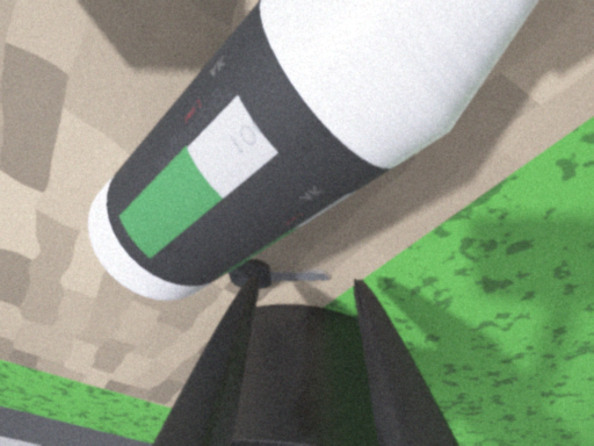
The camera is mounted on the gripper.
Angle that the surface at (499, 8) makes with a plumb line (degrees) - 62 deg
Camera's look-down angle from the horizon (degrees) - 44 deg
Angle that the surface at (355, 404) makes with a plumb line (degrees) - 11 deg
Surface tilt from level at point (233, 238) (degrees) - 13 deg
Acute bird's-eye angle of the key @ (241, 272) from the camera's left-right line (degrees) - 4 deg
